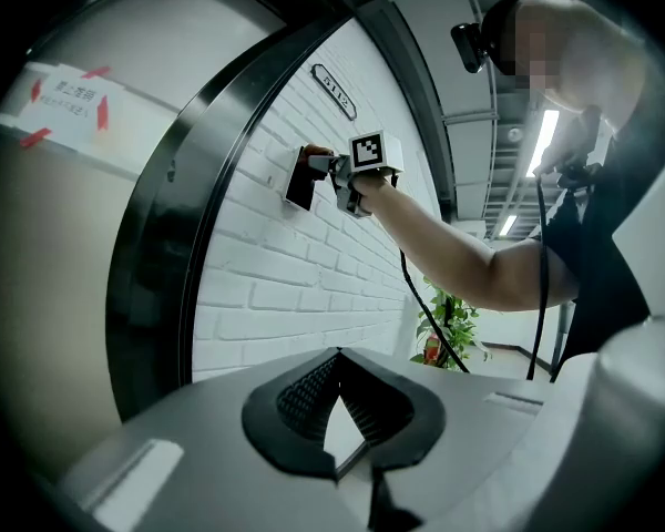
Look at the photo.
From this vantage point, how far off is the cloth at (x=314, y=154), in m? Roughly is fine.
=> 0.34
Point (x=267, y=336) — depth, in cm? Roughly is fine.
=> 35
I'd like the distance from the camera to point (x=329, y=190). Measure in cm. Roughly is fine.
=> 48
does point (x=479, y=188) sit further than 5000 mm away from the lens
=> no
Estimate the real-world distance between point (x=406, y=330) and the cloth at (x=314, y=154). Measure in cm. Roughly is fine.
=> 142
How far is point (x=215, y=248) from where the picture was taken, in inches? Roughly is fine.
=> 10
